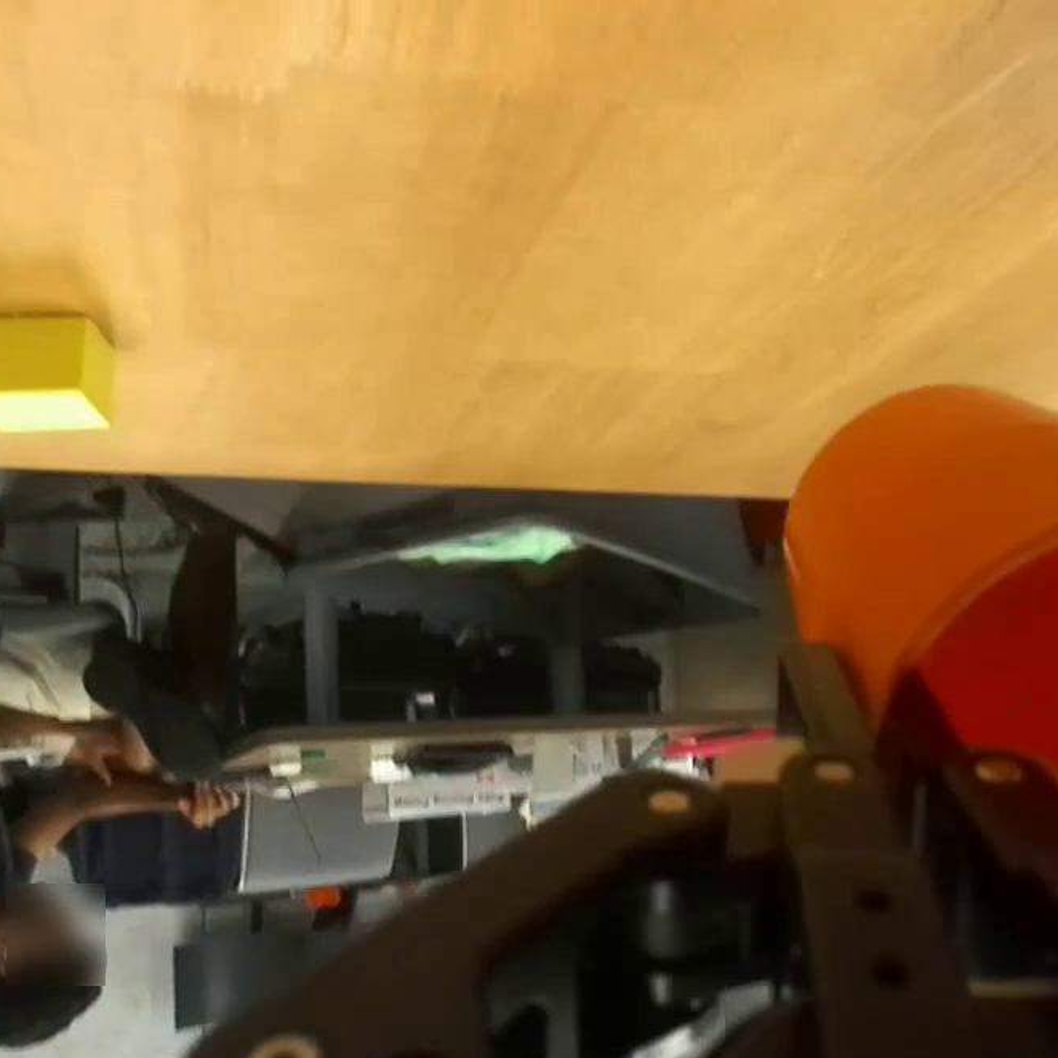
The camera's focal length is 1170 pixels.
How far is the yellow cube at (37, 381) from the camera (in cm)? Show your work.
Physical span ≈ 3.5 cm
Endpoints: (37, 316), (37, 432)
Apparent span = 432 - 316 = 116 px
Depth = focal length · physical span / apparent span = 1170 · 3.5 / 116 = 35.3 cm
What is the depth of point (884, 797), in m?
0.123
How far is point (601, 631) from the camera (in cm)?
282.5
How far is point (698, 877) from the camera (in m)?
0.120
